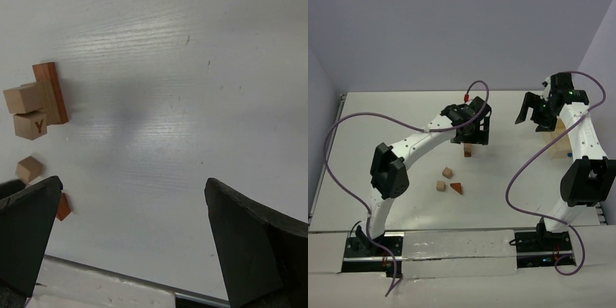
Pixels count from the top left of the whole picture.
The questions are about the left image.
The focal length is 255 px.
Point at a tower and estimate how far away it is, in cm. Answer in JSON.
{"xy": [35, 107], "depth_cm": 33.4}
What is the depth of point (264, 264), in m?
0.078
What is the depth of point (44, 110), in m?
0.347
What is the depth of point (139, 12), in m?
0.291
